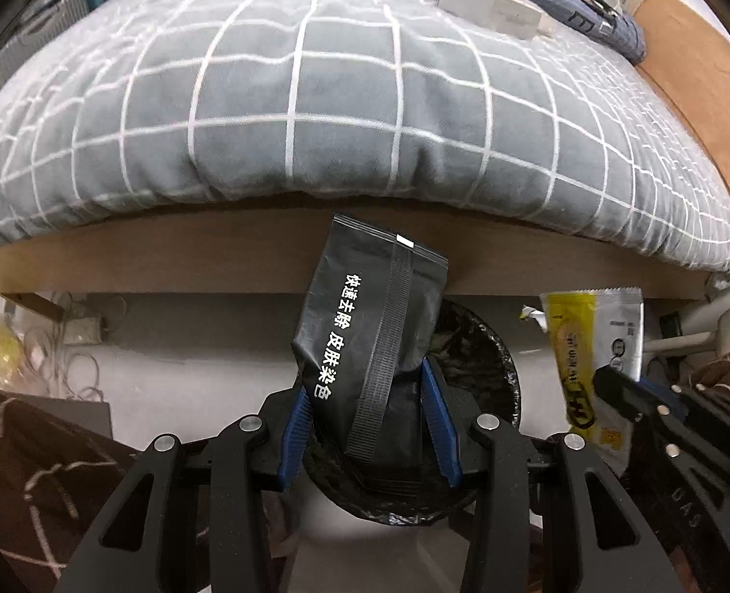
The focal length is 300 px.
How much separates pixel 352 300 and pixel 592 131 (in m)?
0.191

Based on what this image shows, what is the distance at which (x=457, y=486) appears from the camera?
0.062 m

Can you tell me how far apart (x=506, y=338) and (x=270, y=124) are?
2.192 feet

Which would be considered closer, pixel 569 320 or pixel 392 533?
pixel 569 320

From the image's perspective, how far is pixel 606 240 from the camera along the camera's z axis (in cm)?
18.7

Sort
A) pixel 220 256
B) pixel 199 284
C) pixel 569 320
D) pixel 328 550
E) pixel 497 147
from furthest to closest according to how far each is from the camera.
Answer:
pixel 328 550 > pixel 199 284 > pixel 220 256 > pixel 569 320 > pixel 497 147

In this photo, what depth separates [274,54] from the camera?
0.334 ft

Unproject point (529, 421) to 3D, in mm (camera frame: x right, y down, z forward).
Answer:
(391, 296, 584)

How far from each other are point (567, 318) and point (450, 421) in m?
0.132

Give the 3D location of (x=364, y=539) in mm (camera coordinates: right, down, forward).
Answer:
(-2, 495, 458)

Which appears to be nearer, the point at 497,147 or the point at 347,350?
the point at 347,350

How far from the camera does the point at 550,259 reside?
0.269 metres

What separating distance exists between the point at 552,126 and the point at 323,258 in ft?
0.491

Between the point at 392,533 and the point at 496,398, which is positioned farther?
the point at 392,533

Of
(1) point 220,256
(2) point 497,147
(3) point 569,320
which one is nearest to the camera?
(2) point 497,147

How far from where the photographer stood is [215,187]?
0.129 metres

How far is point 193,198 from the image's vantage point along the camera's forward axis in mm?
135

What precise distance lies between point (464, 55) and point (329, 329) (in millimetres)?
160

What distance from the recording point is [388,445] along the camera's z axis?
0.099 meters

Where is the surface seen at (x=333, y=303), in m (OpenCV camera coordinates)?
(-0.011, 0.002, 0.108)

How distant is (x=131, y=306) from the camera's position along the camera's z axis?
53.2 centimetres

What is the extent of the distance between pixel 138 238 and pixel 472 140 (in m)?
0.255

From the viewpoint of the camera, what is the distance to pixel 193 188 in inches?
4.99
